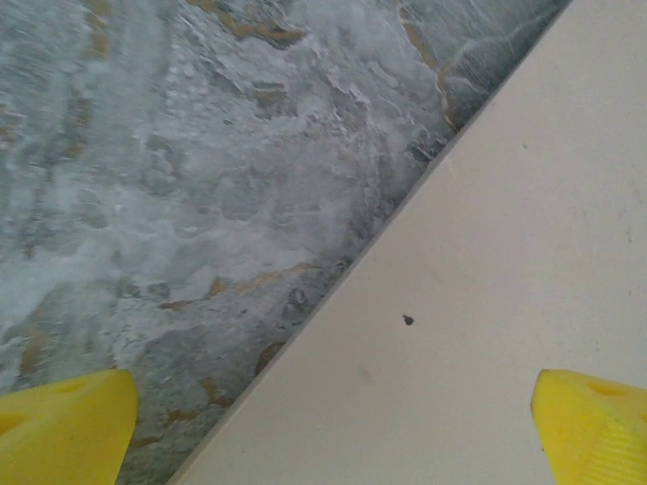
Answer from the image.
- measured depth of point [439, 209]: 13 cm
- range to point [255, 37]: 13 cm
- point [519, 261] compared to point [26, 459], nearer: point [26, 459]
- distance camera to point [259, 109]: 13 cm
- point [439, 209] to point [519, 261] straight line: 4 cm
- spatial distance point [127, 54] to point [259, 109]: 4 cm
